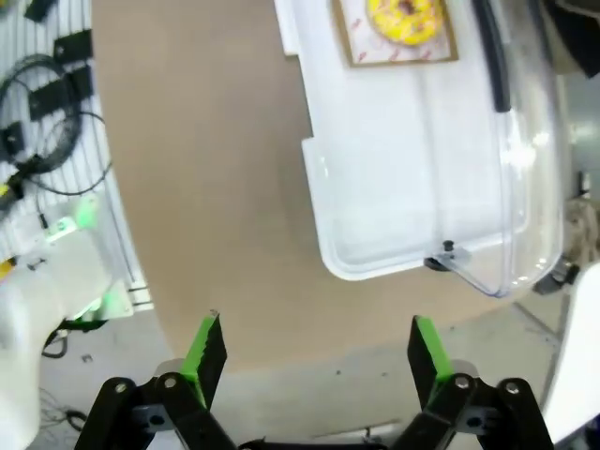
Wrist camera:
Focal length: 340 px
- the spot at pixel <112, 214> camera depth: 0.543 m.
- the spot at pixel <424, 148> to the yellow donut @ <404, 20> straight line: 0.161 m.
- depth to the yellow donut @ <404, 20>: 0.326 m.
- depth at the spot at pixel <474, 83>: 0.378 m.
